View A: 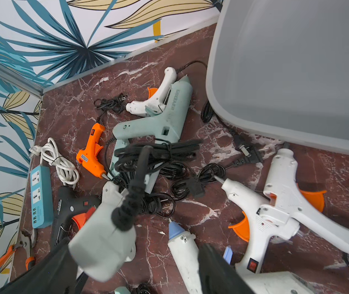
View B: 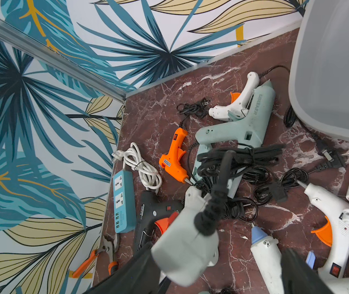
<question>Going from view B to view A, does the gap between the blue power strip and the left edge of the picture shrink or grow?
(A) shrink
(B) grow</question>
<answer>A</answer>
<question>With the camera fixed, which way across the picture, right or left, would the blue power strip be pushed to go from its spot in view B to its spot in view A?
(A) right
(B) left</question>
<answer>B</answer>
